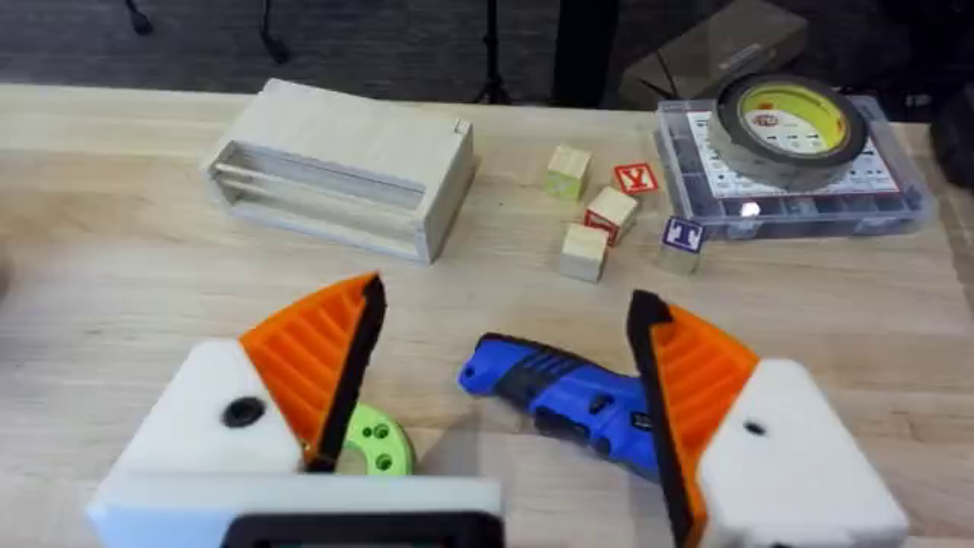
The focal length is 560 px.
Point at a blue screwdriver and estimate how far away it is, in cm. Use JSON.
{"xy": [556, 399], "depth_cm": 34.0}
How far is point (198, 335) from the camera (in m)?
0.404
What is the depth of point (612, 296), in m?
0.421
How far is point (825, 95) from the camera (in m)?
0.454
